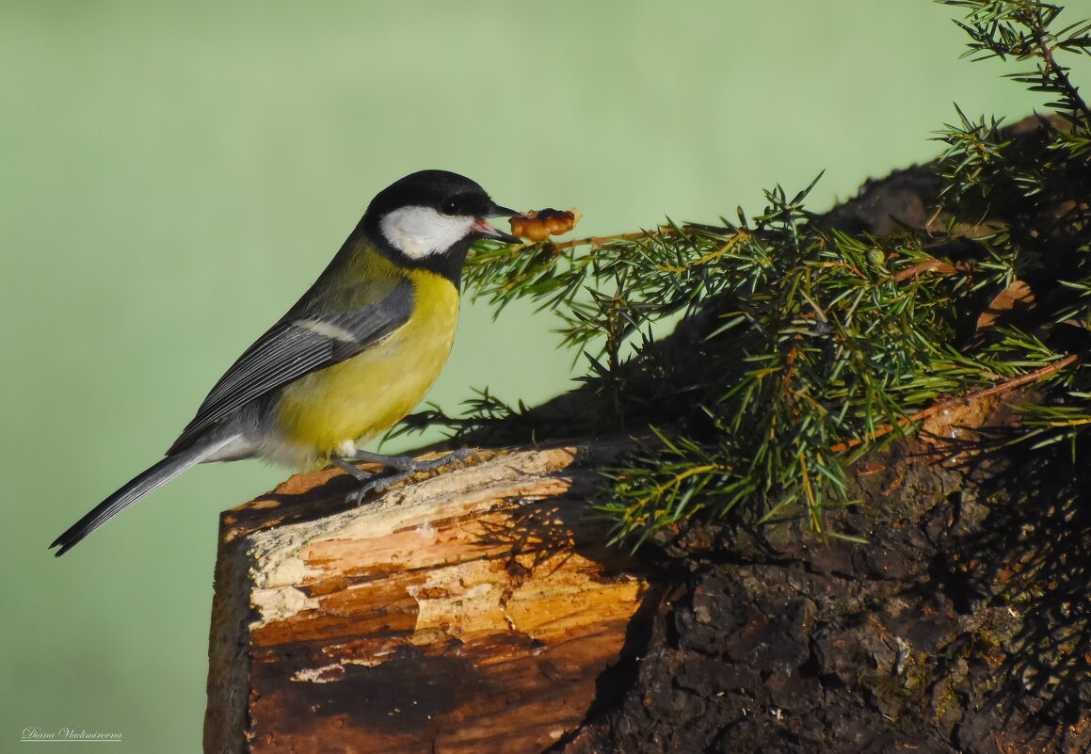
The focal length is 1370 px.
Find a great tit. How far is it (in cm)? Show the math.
Location: (342, 347)
Edge pixels: (56, 553), (495, 203)
Size in the image = sqrt((495 - 56)^2 + (553 - 203)^2) = 561 px
Physical size: about 15.0 cm
Depth = focal length * physical size / size in the image = 1370 * 15.0 / 561 = 36.6 cm
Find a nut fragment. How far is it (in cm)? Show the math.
Location: (543, 223)
Edge pixels: (512, 228), (582, 216)
Size in the image = sqrt((582 - 512)^2 + (228 - 216)^2) = 71 px
Physical size: about 1.7 cm
Depth = focal length * physical size / size in the image = 1370 * 1.7 / 71 = 32.8 cm
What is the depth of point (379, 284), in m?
0.377
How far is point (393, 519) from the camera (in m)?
0.282
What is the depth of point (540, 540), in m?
0.275
